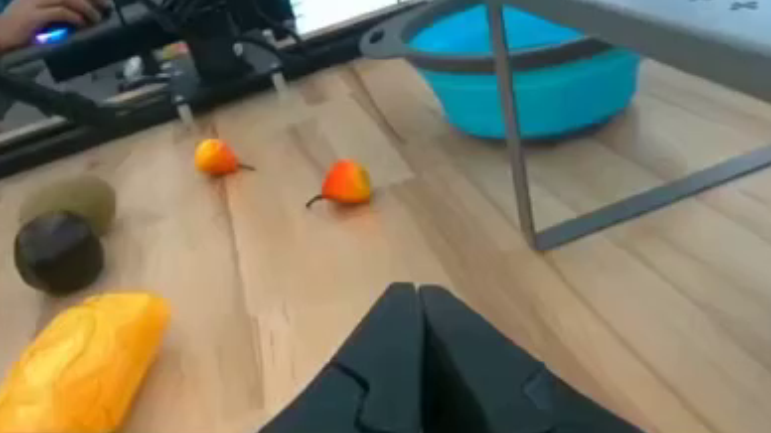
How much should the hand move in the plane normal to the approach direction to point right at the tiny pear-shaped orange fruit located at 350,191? You'd move 2.1 cm to the left and 9.4 cm down.
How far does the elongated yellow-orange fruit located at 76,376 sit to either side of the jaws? Probably 14.1 cm to the left.
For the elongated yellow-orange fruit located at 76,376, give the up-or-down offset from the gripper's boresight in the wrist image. Should be 12.0 cm down.
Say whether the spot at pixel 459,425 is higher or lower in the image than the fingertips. The spot at pixel 459,425 is lower in the image.
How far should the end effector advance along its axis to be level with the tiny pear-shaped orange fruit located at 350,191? About 31.7 cm, forward only.
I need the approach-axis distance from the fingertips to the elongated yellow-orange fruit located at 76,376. 14.6 cm more.
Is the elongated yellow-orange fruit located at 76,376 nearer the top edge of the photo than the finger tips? No.
